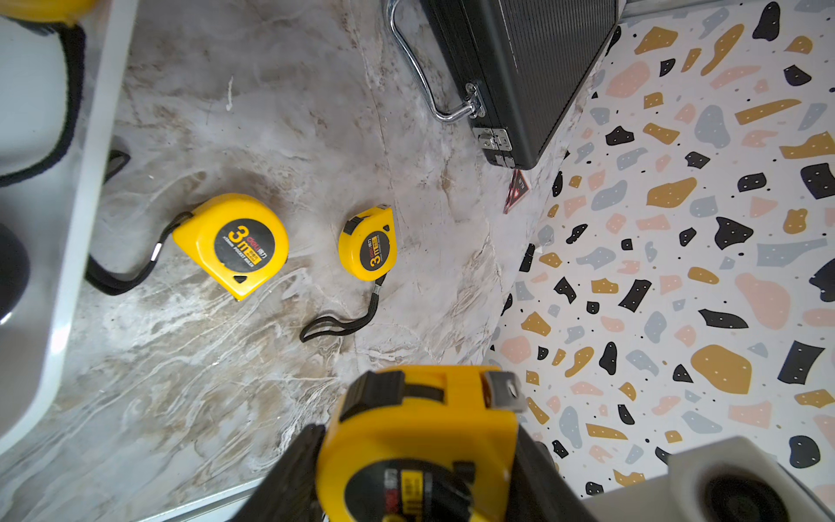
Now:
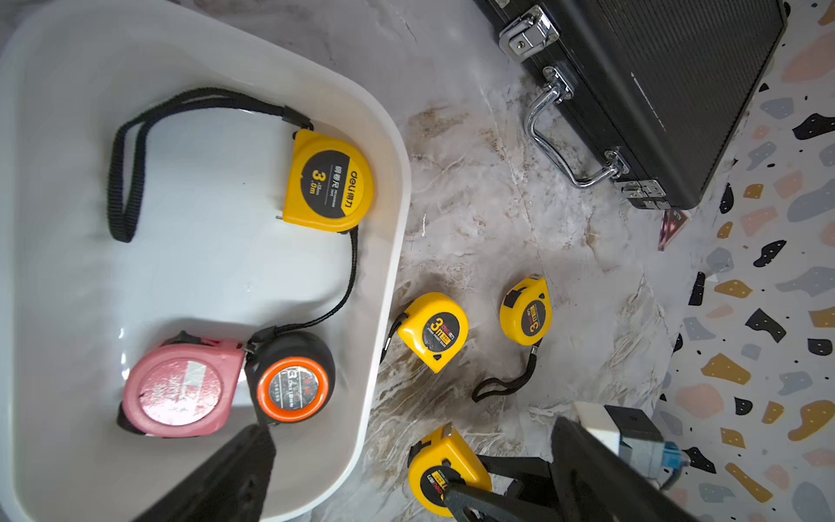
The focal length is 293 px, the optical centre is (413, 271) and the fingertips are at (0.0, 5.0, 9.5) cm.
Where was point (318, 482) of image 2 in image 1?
out of view
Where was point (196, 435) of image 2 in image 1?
out of view
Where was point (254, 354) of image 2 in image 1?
out of view
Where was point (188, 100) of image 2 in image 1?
out of view
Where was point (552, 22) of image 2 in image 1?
out of view
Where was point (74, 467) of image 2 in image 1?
out of view
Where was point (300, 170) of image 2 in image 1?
out of view
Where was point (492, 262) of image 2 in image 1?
[333, 179]
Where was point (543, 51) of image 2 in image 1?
out of view
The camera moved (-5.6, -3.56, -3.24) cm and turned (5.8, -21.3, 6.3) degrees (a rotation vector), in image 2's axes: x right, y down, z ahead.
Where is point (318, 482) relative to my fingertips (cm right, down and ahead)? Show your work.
Match in image 1: out of view, so can't triangulate
Depth by eye ~ 19.7 cm
Right of the camera ~ -6.4 cm
Down from the camera ~ 13.3 cm
Offset = (right, down, depth) - fingertips = (-6.4, 13.3, 19.7) - (0.0, 5.0, 9.5) = (-6.4, 8.3, 10.2) cm
If I closed now, would that point be between the fingertips? no
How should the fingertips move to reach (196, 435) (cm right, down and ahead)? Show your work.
Match in image 1: out of view, so can't triangulate
Depth by eye ~ 19.2 cm
Right of the camera ~ -14.2 cm
Down from the camera ~ 10.0 cm
Offset = (right, down, depth) - fingertips = (-14.2, 10.0, 19.2) - (0.0, 5.0, 9.5) = (-14.2, 5.0, 9.7) cm
If I closed now, would that point be between the fingertips? no
